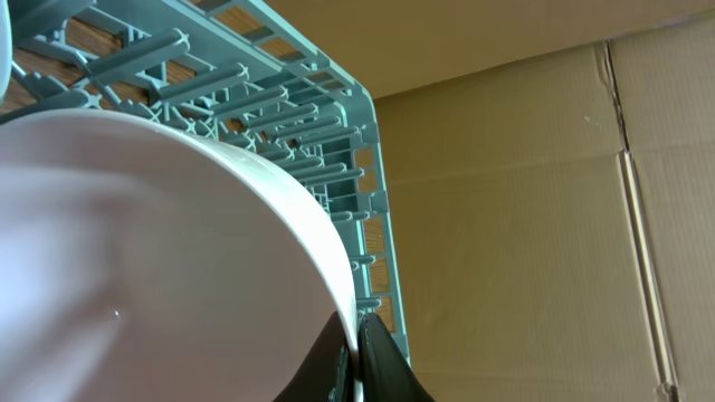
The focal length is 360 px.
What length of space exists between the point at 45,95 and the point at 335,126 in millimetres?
314

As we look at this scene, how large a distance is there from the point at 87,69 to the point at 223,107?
0.109 meters

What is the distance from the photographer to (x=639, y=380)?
565 millimetres

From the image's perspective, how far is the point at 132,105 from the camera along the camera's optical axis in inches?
9.65

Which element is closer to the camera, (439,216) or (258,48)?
(258,48)

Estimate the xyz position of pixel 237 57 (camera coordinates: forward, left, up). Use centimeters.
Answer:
(32.1, 10.4, 12.6)

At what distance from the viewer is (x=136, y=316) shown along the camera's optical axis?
14.7 cm

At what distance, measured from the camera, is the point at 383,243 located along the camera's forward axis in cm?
48.7

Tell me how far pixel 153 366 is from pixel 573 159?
675 millimetres

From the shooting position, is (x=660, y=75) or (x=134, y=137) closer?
(x=134, y=137)

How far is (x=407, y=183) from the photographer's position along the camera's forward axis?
0.733 meters

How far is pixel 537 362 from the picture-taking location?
2.044ft

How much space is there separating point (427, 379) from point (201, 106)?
2.074 feet

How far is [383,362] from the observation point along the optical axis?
0.217 ft

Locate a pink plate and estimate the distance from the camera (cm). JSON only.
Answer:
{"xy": [146, 257], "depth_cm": 14.4}

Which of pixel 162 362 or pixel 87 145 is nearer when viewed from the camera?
pixel 87 145

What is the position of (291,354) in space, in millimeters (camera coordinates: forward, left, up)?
(138, 24, -59)

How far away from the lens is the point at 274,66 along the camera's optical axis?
352mm
